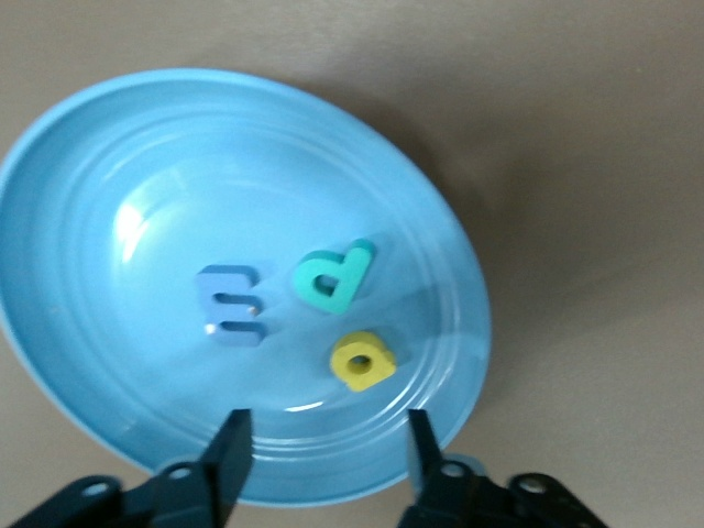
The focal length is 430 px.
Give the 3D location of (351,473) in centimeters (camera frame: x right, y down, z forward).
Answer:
(-0.2, 9.8, 20.2)

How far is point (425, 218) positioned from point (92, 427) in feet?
0.60

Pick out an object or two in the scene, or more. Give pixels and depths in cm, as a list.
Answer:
- blue plate (131,142): 15.2 cm

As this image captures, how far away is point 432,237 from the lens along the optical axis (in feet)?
0.49

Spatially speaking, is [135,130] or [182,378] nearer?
[135,130]

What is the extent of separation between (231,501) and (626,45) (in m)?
0.19

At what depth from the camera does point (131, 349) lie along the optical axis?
197 mm

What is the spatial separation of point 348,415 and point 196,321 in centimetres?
8.2

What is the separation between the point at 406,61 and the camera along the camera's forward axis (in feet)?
0.46

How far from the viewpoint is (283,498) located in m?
0.21

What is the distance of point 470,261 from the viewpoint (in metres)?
0.14

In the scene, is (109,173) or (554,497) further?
(109,173)

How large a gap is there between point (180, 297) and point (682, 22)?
20.2cm

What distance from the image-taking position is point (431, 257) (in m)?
0.15

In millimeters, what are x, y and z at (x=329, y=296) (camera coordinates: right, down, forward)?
(-10, 11, 169)

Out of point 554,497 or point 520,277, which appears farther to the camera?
point 520,277

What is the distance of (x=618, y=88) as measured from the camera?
13.8 centimetres

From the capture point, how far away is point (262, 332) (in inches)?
7.27
